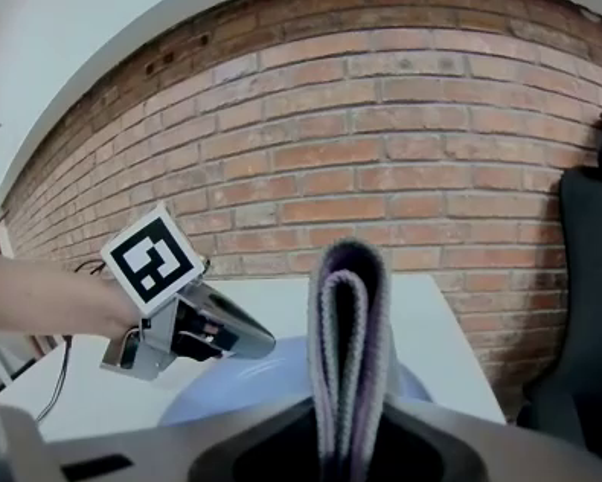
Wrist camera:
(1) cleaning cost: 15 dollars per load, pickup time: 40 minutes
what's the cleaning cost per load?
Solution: 15 dollars
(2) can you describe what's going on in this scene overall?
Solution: a folded piece of fabric is held up close to the camera, above a white table with a bluish round item on it. on the left, an arm reaches in with another gripper that has a black and white square marker on it. behind the table there's a brick wall, with a dark chair off to the right.
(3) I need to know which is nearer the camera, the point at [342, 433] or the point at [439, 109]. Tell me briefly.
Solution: Looks like the point at [342, 433].
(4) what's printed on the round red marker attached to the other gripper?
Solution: it's square and black and white, with a blocky pattern
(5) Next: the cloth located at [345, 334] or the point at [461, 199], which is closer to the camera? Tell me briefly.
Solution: The nearer one is the cloth located at [345, 334].
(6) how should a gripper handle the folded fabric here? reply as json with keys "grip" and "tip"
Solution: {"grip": "gentle pinch on the folded layers", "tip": "keep the layers together so it doesn't unfold"}
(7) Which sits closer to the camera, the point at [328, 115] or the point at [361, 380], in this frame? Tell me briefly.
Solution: Closer: the point at [361, 380]
